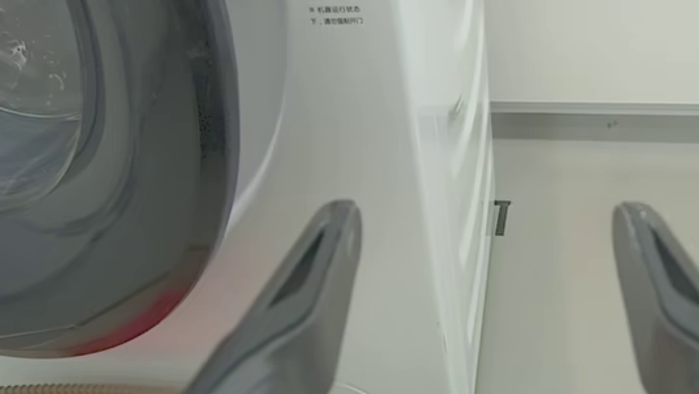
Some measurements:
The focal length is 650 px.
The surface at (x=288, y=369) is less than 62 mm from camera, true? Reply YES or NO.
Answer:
NO
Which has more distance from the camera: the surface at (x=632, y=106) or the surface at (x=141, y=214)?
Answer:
Probably the surface at (x=632, y=106).
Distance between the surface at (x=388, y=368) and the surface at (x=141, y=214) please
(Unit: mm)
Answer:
Somewhere around 218 mm.
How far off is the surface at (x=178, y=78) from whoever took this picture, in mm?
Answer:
The surface at (x=178, y=78) sits about 321 mm away.
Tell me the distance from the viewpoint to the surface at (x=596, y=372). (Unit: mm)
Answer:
The camera is 642 mm from the surface at (x=596, y=372).
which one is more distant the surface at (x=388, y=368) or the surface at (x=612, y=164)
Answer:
The surface at (x=612, y=164) is farther.
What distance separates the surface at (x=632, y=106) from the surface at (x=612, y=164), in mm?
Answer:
That's roughly 94 mm.
